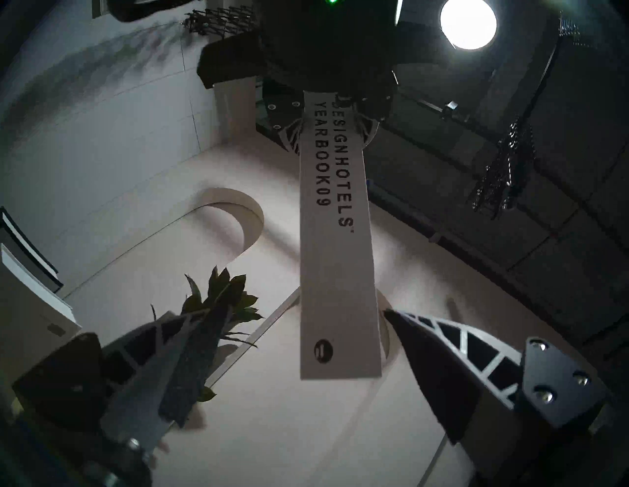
distance from camera to pixel (411, 430) (feet)?
4.0 ft.

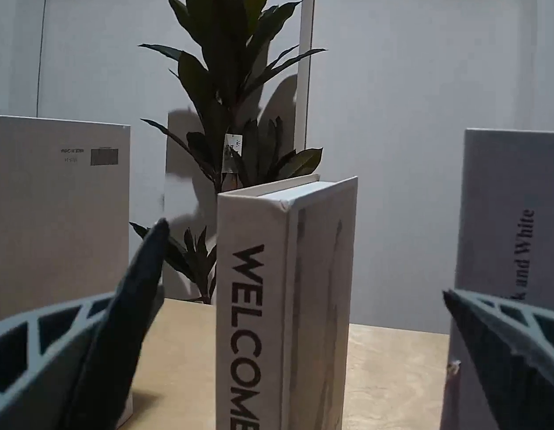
distance from camera to pixel (548, 277) (feet)?
0.4 ft.

